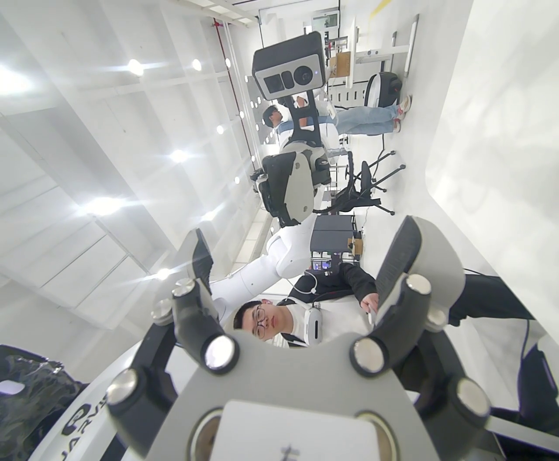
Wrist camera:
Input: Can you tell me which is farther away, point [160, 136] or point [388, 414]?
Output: As for point [160, 136] and point [388, 414], the farther away is point [160, 136].
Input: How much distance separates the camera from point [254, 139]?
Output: The estimated depth of point [254, 139] from the camera is 5.60 meters.
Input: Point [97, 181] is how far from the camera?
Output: The estimated depth of point [97, 181] from the camera is 2.77 meters.
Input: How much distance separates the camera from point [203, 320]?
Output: The distance between the lens and point [203, 320] is 0.07 meters.
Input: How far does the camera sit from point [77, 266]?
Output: Point [77, 266] appears at a camera distance of 2.58 meters.
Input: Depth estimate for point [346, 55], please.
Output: Relative to the camera, point [346, 55] sits at a depth of 2.28 meters.
